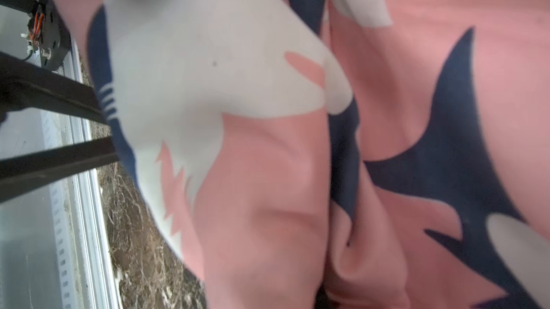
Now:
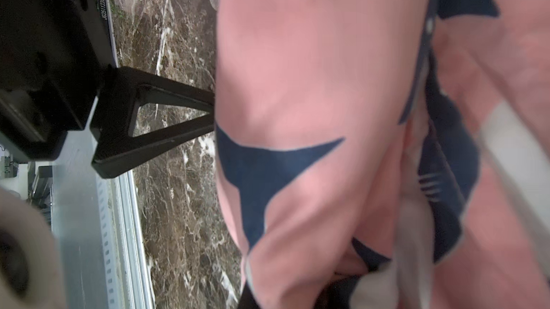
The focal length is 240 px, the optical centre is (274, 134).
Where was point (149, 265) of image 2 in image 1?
[117, 277]
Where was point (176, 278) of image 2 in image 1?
[152, 295]
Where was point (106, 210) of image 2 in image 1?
[62, 214]
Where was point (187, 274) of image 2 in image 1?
[166, 290]
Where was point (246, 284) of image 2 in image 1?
moved
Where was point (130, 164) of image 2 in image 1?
moved
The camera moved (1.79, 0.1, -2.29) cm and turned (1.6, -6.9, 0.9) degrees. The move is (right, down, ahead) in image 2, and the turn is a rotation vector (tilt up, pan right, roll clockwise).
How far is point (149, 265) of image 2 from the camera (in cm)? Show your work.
In image 1: (117, 277)
Lens distortion: small, but non-square pixels can throw off triangulation
Estimated depth: about 24.2 cm
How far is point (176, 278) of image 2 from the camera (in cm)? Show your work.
In image 1: (152, 295)
Lens distortion: small, but non-square pixels can throw off triangulation
Estimated depth: about 20.6 cm
